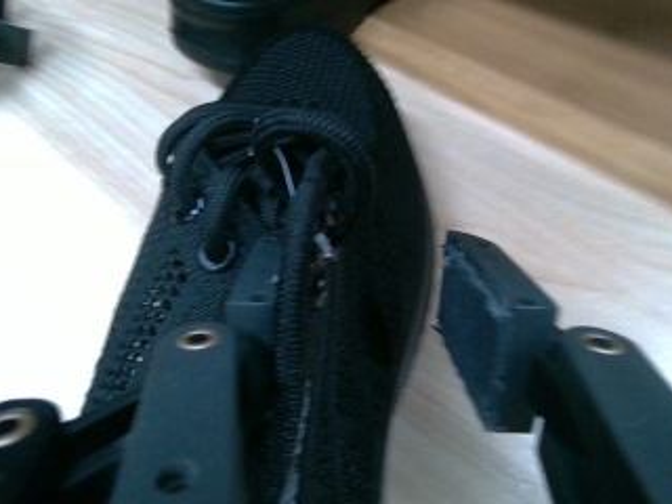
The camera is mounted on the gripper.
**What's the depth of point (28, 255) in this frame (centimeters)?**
approximately 21.9cm

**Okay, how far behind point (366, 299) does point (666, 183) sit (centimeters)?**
approximately 7.7cm

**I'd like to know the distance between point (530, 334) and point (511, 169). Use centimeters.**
approximately 14.9cm

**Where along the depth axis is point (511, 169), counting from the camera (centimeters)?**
approximately 20.8cm

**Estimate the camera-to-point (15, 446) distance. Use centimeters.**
approximately 5.6cm

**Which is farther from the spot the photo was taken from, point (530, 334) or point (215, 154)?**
point (215, 154)

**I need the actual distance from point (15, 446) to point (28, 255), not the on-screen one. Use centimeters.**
approximately 19.8cm

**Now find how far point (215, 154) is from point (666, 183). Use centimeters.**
approximately 18.5cm

